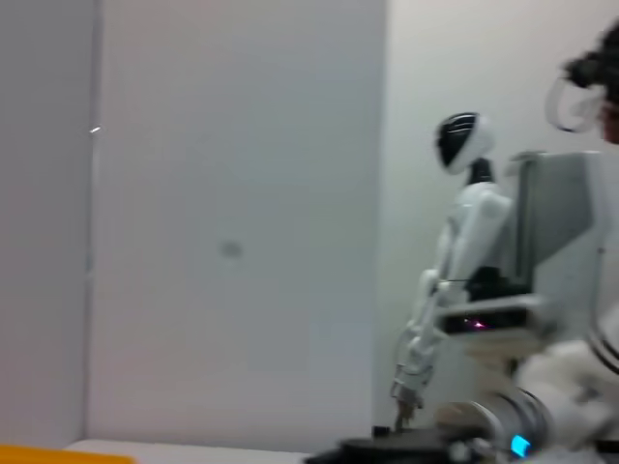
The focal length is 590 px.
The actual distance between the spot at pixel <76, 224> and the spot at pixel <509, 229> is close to 155.0 centimeters.
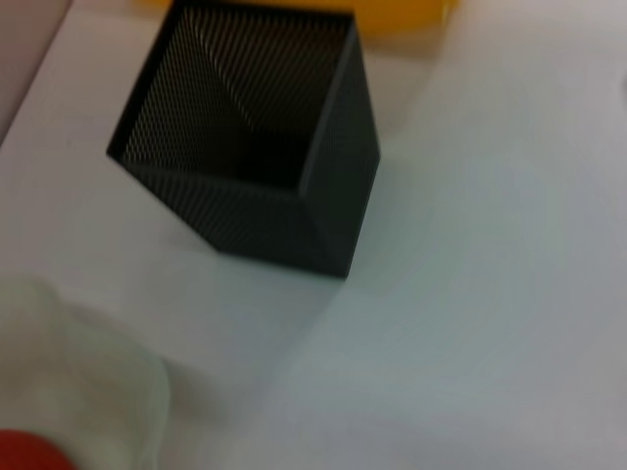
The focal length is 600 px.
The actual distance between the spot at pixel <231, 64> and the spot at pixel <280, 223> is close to 8.2 centimeters.
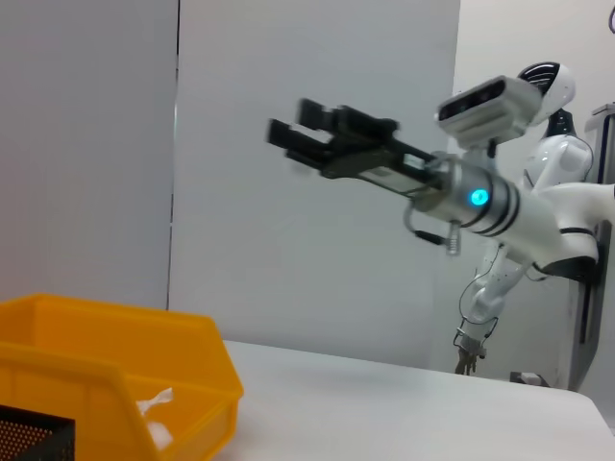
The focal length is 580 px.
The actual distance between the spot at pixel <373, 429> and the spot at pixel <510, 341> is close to 208.3 centimeters.
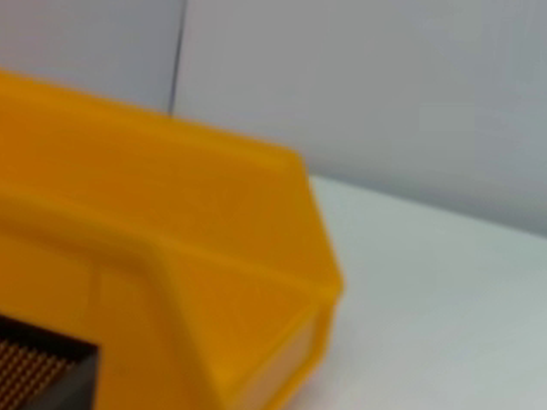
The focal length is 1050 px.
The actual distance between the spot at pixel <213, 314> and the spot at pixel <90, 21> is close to 31.5 centimeters.
